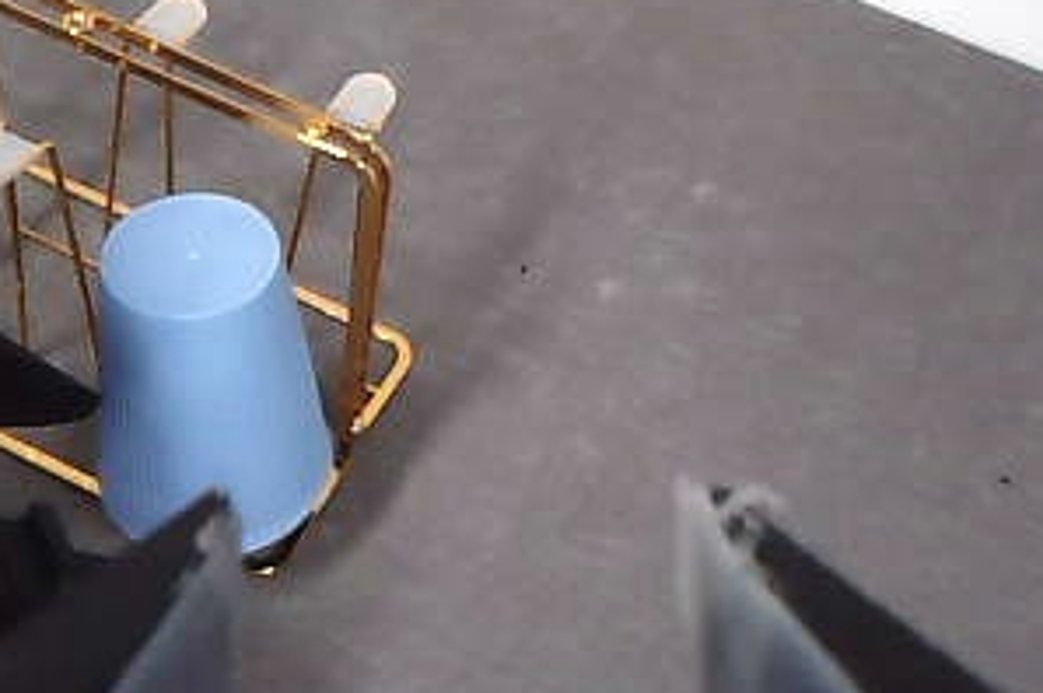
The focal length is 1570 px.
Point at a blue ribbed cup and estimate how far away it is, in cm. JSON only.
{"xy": [204, 351], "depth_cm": 48.0}
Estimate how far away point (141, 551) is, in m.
0.113
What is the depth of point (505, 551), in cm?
60.6
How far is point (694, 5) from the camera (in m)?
0.851
